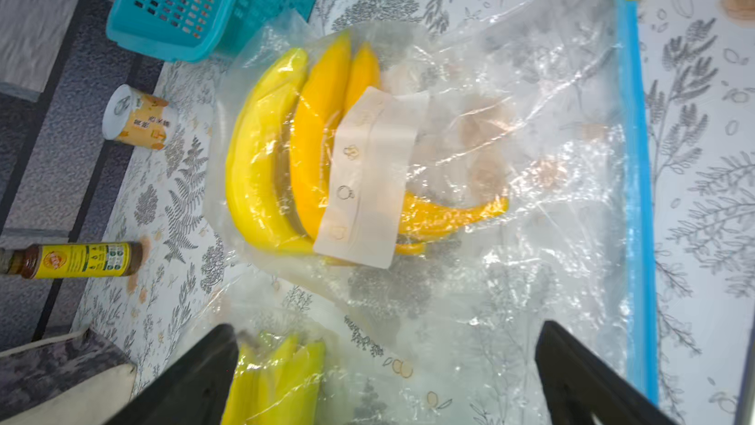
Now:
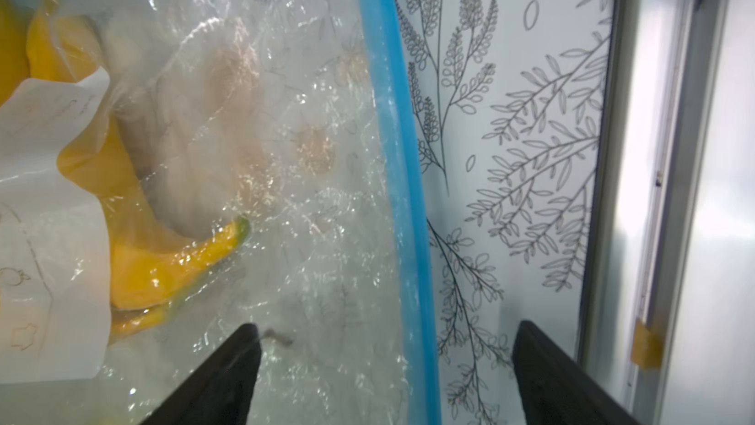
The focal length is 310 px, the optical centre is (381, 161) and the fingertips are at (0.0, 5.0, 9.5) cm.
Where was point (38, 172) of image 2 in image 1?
[401, 137]
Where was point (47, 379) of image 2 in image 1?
[348, 261]
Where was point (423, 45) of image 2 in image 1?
[649, 128]
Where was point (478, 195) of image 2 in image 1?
[679, 224]
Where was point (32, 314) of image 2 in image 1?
[344, 220]
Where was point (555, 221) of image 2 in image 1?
[739, 250]
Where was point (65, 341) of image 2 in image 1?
[363, 241]
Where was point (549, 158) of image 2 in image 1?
[738, 210]
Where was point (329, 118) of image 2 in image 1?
[564, 156]
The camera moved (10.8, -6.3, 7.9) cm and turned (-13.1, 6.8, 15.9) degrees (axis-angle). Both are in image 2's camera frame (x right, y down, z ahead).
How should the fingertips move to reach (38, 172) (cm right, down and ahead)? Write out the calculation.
In image 1: (401, 137)
Lens distortion: small
With the camera's turn undone = (401, 137) rotated by (13.1, -6.8, -15.9) degrees = (347, 64)
Disparity in x = 347 − 38 = 309 px
Pixels from centre = 347 − 381 = -34 px
Depth = (focal length × move right − pixels from centre × move ahead) ÷ disparity = (310 × 10.8 − (-34) × 7.9) ÷ 309 = (3348 − (-268.6)) ÷ 309 = 3616.6 ÷ 309 = 11.7 cm
Right of the camera ≈ -13.1 cm
Down from the camera ≈ 0.4 cm
Offset = (right, down, depth) − fingertips = (-13.1, 0.4, 11.7) − (0.0, 5.0, 9.5) = (-13.1, -4.6, 2.2) cm
Is that point where the fingertips would close? no
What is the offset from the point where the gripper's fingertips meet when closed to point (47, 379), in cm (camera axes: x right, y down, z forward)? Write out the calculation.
In image 1: (348, 261)
Lens distortion: small
With the camera's turn undone = (348, 261) rotated by (13.1, -6.8, -15.9) degrees = (331, 199)
Disparity in x = 331 − 47 = 284 px
Pixels from centre = 331 − 381 = -50 px
Depth = (focal length × move right − pixels from centre × move ahead) ÷ disparity = (310 × 10.8 − (-50) × 7.9) ÷ 284 = (3348 − (-395)) ÷ 284 = 3743 ÷ 284 = 13.2 cm
Right of the camera ≈ -14.3 cm
Down from the camera ≈ 8.7 cm
Offset = (right, down, depth) − fingertips = (-14.3, 8.7, 13.2) − (0.0, 5.0, 9.5) = (-14.3, 3.7, 3.7) cm
Is that point where the fingertips would close? no
